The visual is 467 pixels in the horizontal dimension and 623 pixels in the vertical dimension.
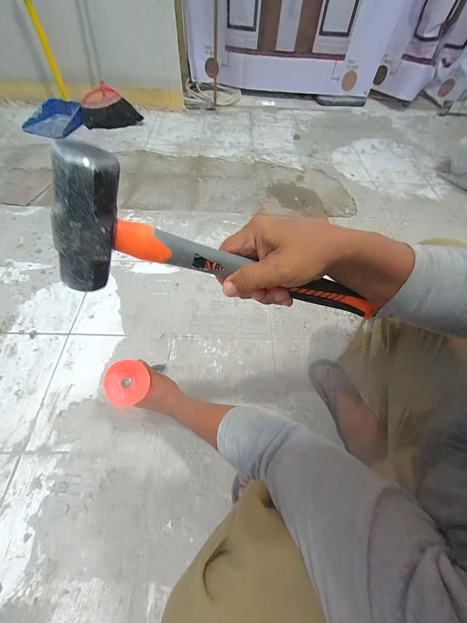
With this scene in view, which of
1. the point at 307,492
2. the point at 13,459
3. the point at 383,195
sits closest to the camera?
the point at 307,492

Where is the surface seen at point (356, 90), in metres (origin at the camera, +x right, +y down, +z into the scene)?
(0.912, -1.629, 1.784)

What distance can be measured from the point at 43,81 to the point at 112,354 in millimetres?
1854

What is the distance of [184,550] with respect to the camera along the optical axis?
44.9 cm

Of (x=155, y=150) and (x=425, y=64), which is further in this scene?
(x=425, y=64)

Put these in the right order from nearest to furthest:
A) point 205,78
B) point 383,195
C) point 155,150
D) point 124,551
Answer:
1. point 124,551
2. point 383,195
3. point 155,150
4. point 205,78

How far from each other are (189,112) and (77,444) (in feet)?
6.200

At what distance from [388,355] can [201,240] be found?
2.368ft

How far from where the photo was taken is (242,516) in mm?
194

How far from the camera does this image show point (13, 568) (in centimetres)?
42.8

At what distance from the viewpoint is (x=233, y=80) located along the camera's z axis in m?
1.724

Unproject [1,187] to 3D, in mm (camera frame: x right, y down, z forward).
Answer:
(-1056, -561, 1064)

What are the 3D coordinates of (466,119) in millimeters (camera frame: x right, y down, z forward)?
(1592, -1307, 1652)

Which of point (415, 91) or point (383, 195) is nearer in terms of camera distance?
point (383, 195)

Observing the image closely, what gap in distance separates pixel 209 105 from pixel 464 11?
1.735m

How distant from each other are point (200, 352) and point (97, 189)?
1.838 ft

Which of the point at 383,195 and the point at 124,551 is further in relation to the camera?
the point at 383,195

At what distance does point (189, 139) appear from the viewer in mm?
1371

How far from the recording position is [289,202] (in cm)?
111.1

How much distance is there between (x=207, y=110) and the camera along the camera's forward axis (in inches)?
62.86

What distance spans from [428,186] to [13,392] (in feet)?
6.091

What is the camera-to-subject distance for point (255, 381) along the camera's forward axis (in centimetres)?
64.0

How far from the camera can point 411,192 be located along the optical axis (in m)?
1.187
